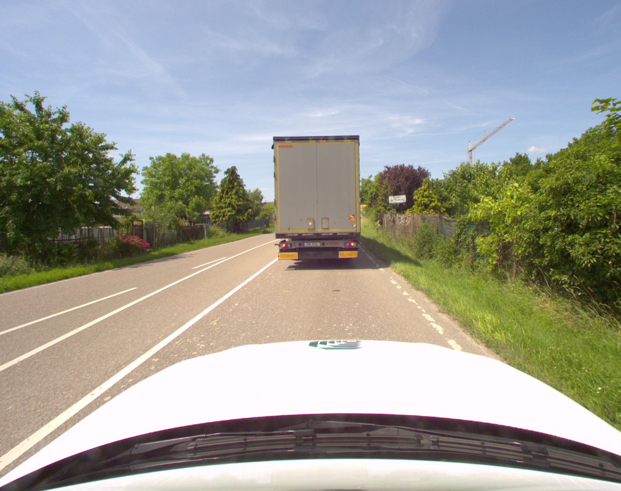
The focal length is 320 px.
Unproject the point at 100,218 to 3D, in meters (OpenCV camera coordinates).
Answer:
(-9.44, -1.27, 15.13)

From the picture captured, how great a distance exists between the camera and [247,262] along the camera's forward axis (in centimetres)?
1192

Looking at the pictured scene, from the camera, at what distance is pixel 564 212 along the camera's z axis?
4.16 m

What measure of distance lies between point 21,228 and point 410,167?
32313mm

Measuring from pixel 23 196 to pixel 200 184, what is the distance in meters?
36.7

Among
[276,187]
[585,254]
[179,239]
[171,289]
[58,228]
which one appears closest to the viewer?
[585,254]

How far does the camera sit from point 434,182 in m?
32.6

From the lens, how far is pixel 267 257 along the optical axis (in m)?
13.3

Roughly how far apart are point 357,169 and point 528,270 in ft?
16.9

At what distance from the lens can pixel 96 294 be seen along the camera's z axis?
743cm

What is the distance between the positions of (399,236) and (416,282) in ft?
32.4

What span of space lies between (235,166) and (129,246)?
21275 millimetres

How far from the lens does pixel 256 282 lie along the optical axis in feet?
26.3

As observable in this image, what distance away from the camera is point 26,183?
461 inches

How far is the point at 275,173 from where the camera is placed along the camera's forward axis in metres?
9.42

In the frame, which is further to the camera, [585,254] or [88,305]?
[88,305]

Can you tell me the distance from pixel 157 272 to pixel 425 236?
896cm

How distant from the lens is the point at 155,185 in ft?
160

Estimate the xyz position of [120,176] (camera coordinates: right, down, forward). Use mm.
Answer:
(-8385, -3073, 14602)

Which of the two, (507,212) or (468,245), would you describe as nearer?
(507,212)

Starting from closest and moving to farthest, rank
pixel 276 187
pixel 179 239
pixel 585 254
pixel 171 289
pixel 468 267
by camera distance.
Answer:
pixel 585 254 → pixel 171 289 → pixel 468 267 → pixel 276 187 → pixel 179 239

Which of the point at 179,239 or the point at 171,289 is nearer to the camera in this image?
the point at 171,289

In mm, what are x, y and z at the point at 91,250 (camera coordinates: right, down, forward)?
(-9687, 147, 15023)
